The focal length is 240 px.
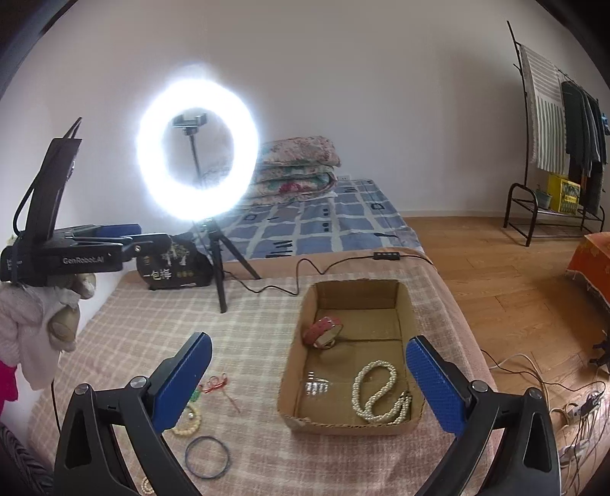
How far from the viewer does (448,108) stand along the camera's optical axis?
116.5 centimetres

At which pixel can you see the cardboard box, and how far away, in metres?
(294, 366), 0.302 metres

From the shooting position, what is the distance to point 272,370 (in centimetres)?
34.5

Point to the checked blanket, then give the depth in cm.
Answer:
(248, 336), 41.7 cm

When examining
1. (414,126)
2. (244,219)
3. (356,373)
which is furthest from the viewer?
(414,126)

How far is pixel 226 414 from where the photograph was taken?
0.917ft

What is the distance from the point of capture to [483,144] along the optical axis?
4.076 ft

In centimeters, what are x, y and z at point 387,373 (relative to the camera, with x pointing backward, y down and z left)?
(-30.4, 15.9, -11.8)

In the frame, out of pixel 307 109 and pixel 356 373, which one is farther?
pixel 307 109

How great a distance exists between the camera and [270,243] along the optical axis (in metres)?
0.796

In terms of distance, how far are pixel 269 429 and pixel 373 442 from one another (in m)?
0.137

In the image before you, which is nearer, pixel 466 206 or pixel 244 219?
pixel 244 219

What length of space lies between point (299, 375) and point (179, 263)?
0.442 meters

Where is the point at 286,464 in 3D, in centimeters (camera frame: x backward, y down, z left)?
(-21.2, 24.6, 2.5)

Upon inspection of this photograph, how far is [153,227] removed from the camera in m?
0.848

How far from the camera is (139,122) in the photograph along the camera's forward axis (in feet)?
2.169

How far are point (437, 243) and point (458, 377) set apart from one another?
143.3 centimetres

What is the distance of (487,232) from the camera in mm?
1304

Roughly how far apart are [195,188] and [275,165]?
745mm

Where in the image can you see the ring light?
(196, 151)
